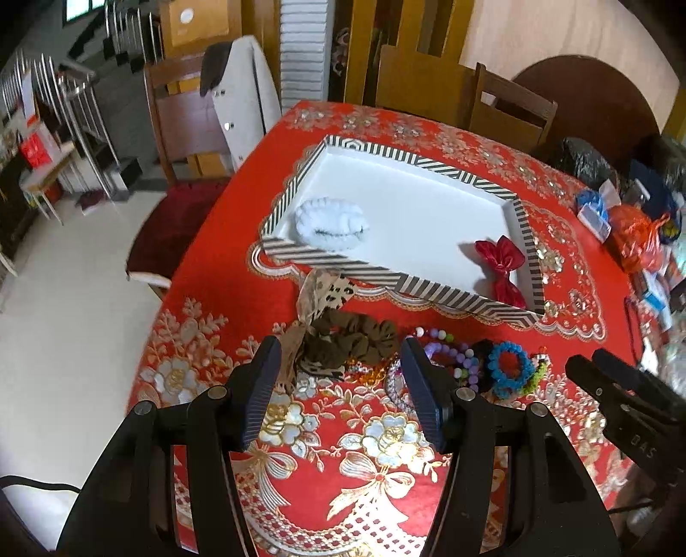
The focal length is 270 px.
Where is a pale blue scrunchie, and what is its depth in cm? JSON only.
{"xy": [332, 225], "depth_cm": 27.1}
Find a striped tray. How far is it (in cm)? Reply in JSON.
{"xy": [441, 288], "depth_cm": 24.2}
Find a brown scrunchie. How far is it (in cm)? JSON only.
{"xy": [341, 337], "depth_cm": 22.2}
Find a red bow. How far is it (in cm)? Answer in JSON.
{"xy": [503, 256], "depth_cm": 28.8}
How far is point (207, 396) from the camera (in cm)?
7.2
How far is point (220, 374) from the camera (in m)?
0.21
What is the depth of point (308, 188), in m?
0.34
